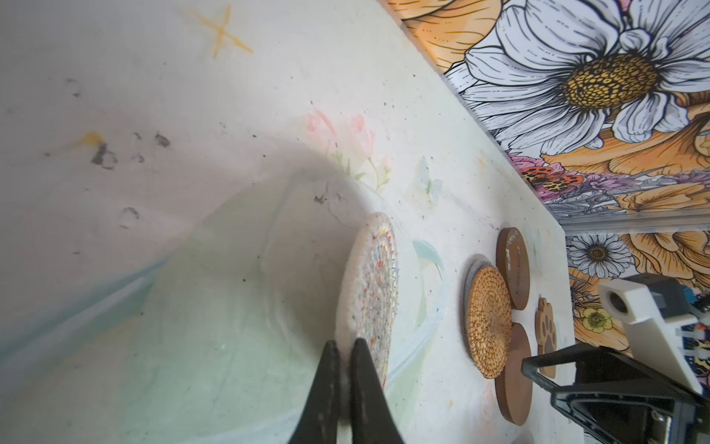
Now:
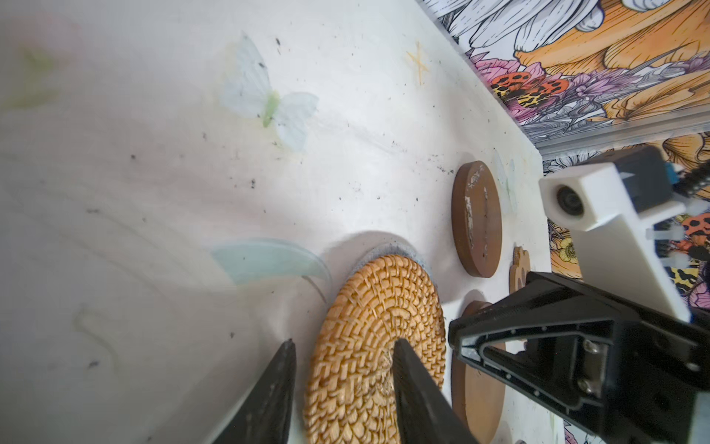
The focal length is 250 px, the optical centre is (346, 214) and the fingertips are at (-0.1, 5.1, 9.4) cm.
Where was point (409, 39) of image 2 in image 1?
[477, 149]
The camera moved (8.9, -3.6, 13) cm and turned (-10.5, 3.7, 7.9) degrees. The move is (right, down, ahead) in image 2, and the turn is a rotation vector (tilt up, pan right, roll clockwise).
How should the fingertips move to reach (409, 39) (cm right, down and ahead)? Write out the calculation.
Same point in image 1: (477, 149)
Lens distortion: small
Without the rotation = (477, 149) rotated by (10.5, -3.7, -7.9) degrees = (452, 82)
Shift in x = 452 - 409 = 43 px
Pixels from centre = 452 - 346 = 106 px
Depth = (focal length * move right - pixels from centre * move ahead) / shift = (250 * 8.9 - 106 * 13) / 43 = (2225 - 1378) / 43 = 847 / 43 = 19.7 cm
Right of the camera: about 5.1 cm
Down from the camera: about -12.9 cm
Offset = (right, down, depth) - fingertips = (5.1, -12.9, 19.7) - (-0.1, 5.1, 9.4) = (5.2, -18.0, 10.3) cm
Between the fingers? no
